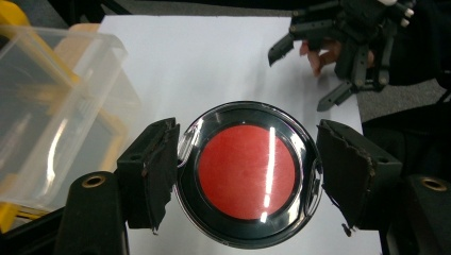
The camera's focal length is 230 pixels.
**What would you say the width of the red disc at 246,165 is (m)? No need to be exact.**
0.03m

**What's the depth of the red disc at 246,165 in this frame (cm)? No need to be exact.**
8cm

